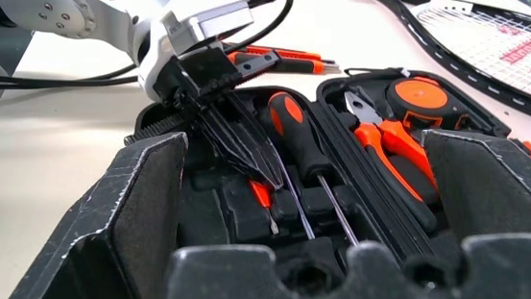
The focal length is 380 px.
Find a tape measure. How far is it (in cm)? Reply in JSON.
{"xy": [420, 102], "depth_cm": 32.1}
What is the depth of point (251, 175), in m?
0.248
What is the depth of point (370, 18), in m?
0.548
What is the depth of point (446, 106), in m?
0.320
